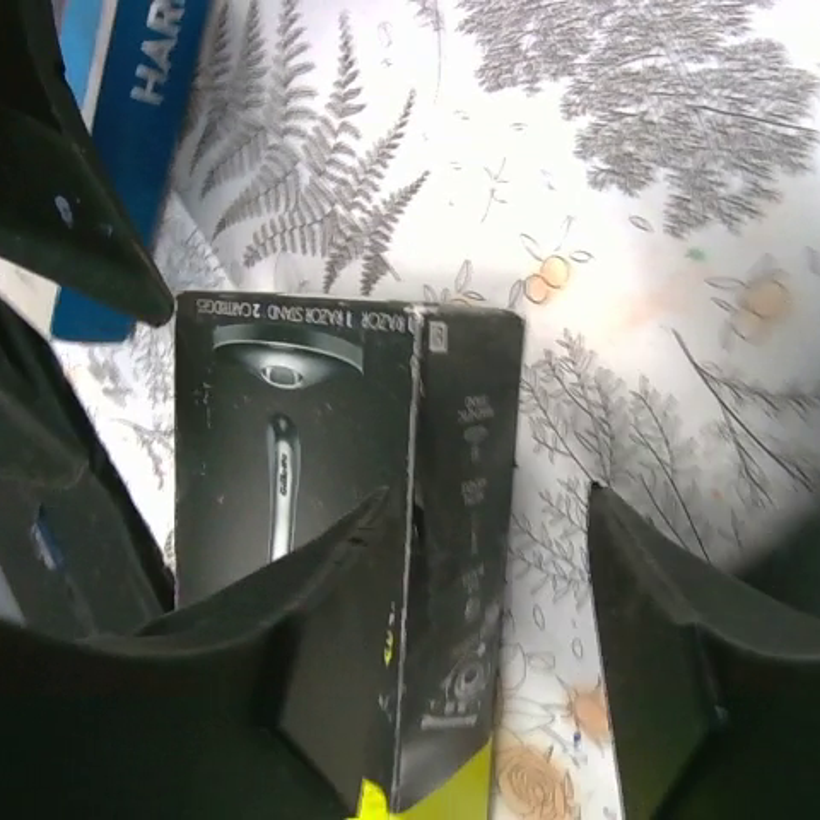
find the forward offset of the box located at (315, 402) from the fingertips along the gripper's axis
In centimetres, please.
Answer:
3.9
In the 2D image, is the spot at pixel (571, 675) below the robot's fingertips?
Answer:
yes
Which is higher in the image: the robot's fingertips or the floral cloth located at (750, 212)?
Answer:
the floral cloth located at (750, 212)
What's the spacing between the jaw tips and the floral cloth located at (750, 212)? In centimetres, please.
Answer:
10.1
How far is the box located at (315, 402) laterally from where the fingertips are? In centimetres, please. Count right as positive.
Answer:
-4.9
